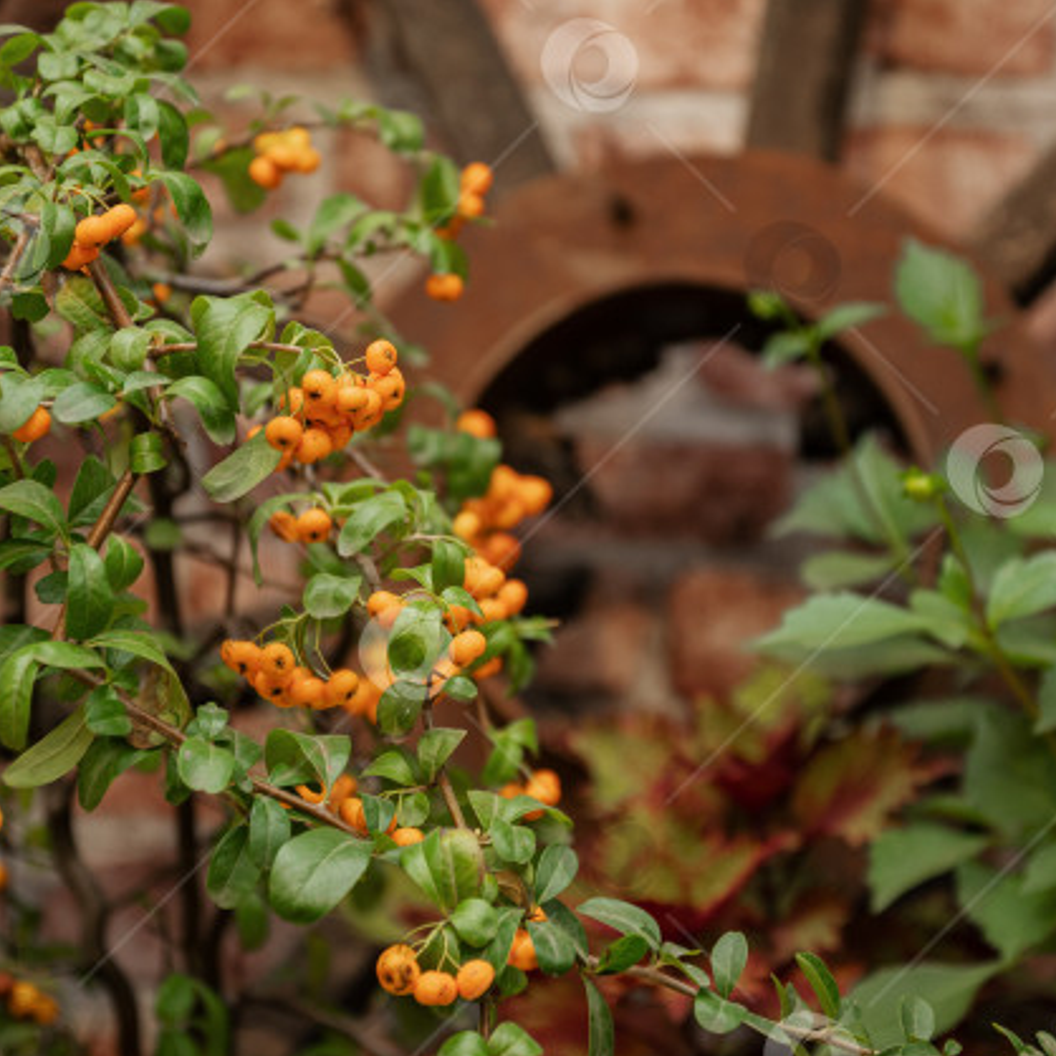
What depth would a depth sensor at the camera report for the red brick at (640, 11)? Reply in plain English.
It's roughly 136 cm from the lens.

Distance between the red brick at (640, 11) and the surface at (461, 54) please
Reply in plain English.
Best guess: 12 cm.

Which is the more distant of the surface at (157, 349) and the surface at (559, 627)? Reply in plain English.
The surface at (559, 627) is farther.

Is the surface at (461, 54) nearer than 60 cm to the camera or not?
no

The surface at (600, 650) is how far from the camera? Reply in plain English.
136 cm.

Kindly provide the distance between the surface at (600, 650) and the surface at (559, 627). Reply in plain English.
Roughly 4 cm in a straight line.

